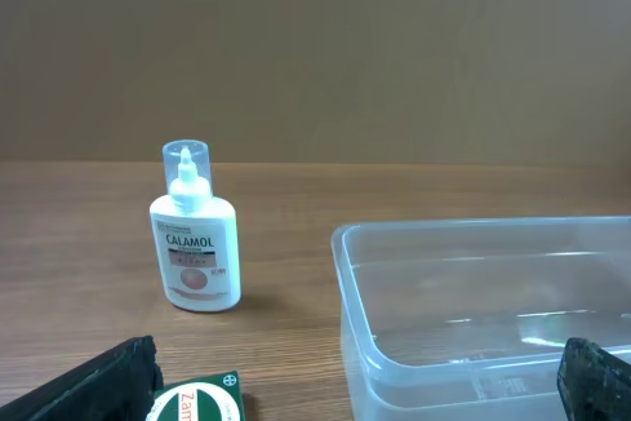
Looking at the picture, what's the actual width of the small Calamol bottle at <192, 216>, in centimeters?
6.0
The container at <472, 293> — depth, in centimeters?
34.8
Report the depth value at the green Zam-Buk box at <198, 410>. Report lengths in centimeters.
23.8
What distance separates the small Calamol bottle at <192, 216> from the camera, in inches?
11.6
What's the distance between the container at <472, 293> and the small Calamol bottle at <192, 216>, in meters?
0.228
